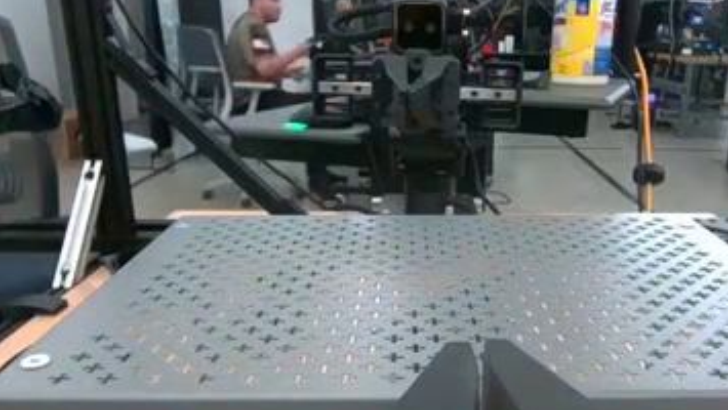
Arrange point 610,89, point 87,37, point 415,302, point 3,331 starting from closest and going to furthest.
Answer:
1. point 415,302
2. point 3,331
3. point 87,37
4. point 610,89

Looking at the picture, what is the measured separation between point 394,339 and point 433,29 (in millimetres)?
401

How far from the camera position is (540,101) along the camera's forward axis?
102.8cm

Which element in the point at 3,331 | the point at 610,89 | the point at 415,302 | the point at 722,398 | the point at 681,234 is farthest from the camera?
the point at 610,89

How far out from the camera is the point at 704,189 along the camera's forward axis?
4.111 meters

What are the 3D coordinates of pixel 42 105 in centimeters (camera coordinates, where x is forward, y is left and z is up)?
(98.9, 45.1, 13.8)

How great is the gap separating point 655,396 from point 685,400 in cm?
1.0

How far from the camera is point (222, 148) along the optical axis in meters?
0.753

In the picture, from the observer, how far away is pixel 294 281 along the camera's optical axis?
308mm

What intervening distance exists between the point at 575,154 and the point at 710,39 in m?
1.546

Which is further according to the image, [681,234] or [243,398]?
[681,234]

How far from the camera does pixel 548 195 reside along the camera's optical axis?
3.517 m

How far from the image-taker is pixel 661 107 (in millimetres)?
5617

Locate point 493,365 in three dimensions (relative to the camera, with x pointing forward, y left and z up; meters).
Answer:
(0.090, -0.018, -0.022)

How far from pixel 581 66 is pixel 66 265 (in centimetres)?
90.3

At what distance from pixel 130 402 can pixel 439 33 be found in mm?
453

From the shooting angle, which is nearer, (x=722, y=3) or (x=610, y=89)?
(x=610, y=89)

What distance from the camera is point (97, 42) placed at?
734mm

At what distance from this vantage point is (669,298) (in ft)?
0.877

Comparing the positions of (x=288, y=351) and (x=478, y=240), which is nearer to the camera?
(x=288, y=351)

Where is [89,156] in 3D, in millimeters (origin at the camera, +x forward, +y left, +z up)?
(767, 301, 51)

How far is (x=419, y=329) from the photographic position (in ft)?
0.830

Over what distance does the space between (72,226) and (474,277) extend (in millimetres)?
548
